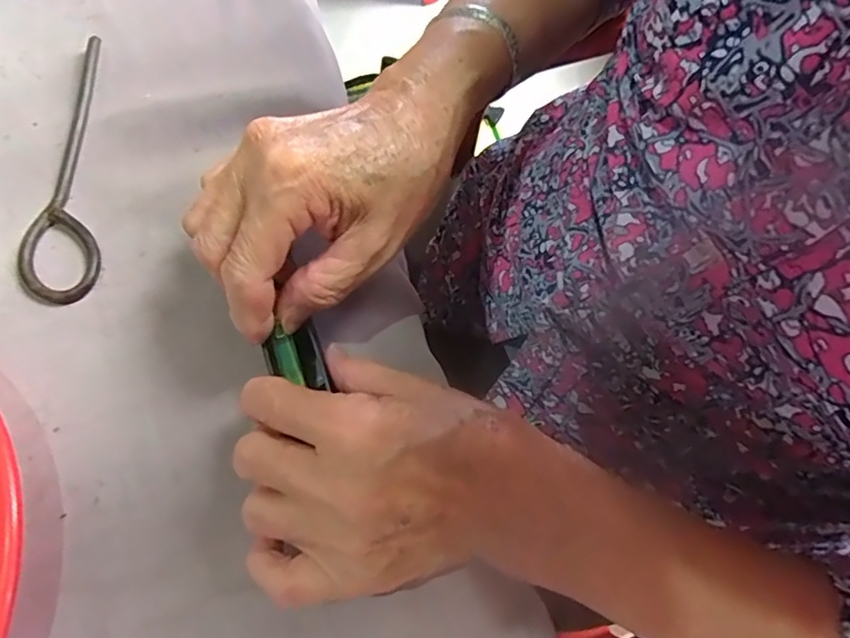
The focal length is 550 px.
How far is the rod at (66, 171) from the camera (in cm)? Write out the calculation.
Edge pixels: (89, 37), (89, 292)
Physical size: about 14.6 cm
Size in the image = 292 - 37 = 255 px
Distance = focal length * physical size / size in the image = 550 * 14.6 / 255 = 31.5 cm
